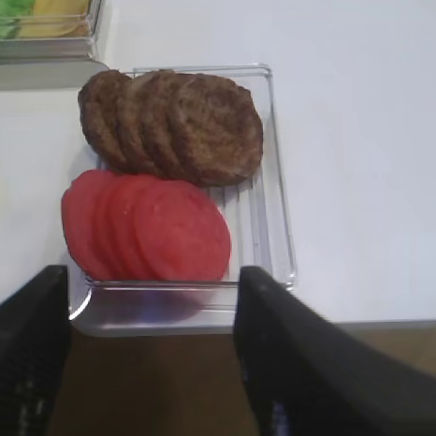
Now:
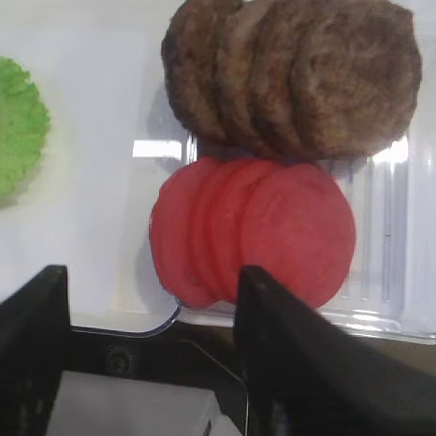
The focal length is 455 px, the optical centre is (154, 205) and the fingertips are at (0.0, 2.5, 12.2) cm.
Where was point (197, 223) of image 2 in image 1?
[98, 210]
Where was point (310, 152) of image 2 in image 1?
[187, 172]
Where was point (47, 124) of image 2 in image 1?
out of view
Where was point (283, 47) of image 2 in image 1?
[161, 96]
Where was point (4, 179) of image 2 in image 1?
out of view
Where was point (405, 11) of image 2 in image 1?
[245, 90]
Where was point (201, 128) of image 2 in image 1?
[106, 148]
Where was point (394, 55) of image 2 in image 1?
[241, 116]
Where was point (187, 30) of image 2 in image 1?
[97, 83]
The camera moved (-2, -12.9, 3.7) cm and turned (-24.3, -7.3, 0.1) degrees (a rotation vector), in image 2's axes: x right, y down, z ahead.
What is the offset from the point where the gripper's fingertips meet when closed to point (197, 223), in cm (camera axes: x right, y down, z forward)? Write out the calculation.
Same point in image 1: (98, 210)
Lens distortion: small
Corrected for the turn = (98, 210) rotated by (24.3, 7.3, -0.1) degrees = (155, 6)
Disparity in y = 6 − 223 = -217 px
Pixels from centre = 6 − 205 = -199 px
Depth = (focal length × move down − pixels from centre × move ahead) / disparity = (455 × (-12.9) − (-199) × 3.7) / (-217) = (-5869.5 − (-736.3)) / (-217) = -5133.2 / (-217) = 23.7 cm
Right of the camera = (x − centre x) × depth / focal length = (197 − 154) × 23.7 / 455 = 2.2 cm
Down from the camera = (y − centre y) × depth / focal length = (223 − 205) × 23.7 / 455 = 0.9 cm
Offset = (right, down, depth) − fingertips = (2.2, 0.9, 23.7) − (0.0, 2.5, 12.2) = (2.2, -1.6, 11.5) cm
Between the fingers? no
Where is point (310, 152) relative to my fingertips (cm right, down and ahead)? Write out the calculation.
Same point in image 1: (187, 172)
Lens distortion: small
Corrected for the turn = (187, 172) rotated by (24.3, 7.3, -0.1) degrees = (255, -45)
Disparity in y = -45 − 152 = -197 px
Pixels from centre = -45 − 205 = -250 px
Depth = (focal length × move down − pixels from centre × move ahead) / disparity = (455 × (-12.9) − (-250) × 3.7) / (-197) = (-5869.5 − (-925)) / (-197) = -4944.5 / (-197) = 25.1 cm
Right of the camera = (x − centre x) × depth / focal length = (310 − 154) × 25.1 / 455 = 8.6 cm
Down from the camera = (y − centre y) × depth / focal length = (152 − 205) × 25.1 / 455 = -2.9 cm
Offset = (right, down, depth) − fingertips = (8.6, -2.9, 25.1) − (0.0, 2.5, 12.2) = (8.6, -5.4, 12.9) cm
Between the fingers? no
